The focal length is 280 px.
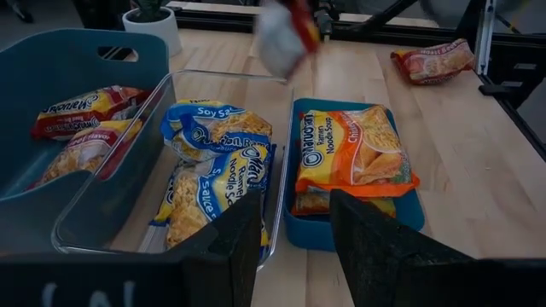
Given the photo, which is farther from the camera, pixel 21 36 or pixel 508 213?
pixel 21 36

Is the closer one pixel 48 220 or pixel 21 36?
pixel 48 220

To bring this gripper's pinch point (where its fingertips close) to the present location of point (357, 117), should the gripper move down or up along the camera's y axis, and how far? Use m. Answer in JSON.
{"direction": "up", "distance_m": 0.066}

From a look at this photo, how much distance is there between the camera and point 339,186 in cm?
27.5

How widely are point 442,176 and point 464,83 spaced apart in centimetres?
29.3

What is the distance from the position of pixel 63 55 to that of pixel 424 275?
485 mm

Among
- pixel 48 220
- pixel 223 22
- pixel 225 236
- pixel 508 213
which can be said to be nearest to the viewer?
pixel 225 236

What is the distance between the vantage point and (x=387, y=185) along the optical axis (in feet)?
0.877

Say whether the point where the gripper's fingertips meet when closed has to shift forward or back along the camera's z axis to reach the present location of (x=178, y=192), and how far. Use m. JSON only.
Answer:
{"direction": "forward", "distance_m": 0.138}

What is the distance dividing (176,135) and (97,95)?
0.173 meters

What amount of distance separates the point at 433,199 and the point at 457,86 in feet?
1.051

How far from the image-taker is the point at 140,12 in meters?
0.547

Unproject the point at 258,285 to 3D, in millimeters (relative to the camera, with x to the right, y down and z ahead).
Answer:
(-15, 124, 264)

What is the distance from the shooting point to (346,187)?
0.274 meters

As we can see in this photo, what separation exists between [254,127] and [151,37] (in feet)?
0.667

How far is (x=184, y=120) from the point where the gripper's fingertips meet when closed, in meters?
0.181

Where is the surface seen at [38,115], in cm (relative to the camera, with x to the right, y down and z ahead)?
(-31.2, -5.4, 36.2)

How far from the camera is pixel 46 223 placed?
22.2 cm

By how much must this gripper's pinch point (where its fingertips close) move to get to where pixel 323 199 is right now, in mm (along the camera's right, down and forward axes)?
(41, 26, 181)

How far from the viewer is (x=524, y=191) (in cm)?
36.0

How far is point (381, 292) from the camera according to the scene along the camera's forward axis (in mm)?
67

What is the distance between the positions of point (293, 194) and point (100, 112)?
0.257 m

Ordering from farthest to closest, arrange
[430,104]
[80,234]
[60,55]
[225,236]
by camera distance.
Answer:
[430,104] > [60,55] > [80,234] > [225,236]

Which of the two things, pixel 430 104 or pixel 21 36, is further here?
pixel 21 36

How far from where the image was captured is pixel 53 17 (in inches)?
110.65

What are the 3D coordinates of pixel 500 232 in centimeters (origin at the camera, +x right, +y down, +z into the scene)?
(26.0, 8.8, 31.6)

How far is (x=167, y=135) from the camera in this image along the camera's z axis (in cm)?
27.3
